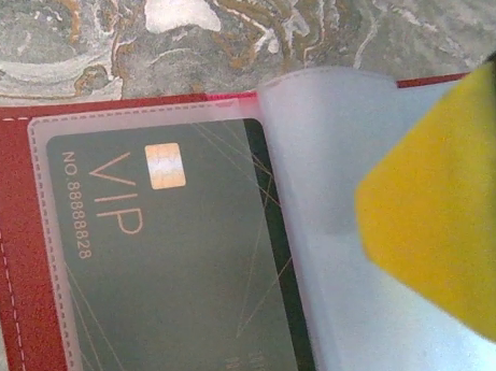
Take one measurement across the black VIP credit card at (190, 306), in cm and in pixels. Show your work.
Actual size ≈ 5.4 cm
Endpoints: (78, 327), (297, 288)
Apparent size = √((297 - 78)² + (327 - 288)²) = 222 px
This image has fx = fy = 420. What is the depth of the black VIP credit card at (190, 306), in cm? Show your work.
Distance from the camera = focal length · actual size / apparent size = 420 · 5.4 / 222 = 10.2 cm
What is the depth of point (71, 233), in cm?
9.5
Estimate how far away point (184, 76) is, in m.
0.12
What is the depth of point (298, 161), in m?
0.11
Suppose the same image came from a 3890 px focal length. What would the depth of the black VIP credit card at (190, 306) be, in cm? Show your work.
Distance from the camera = focal length · actual size / apparent size = 3890 · 5.4 / 222 = 94.6 cm
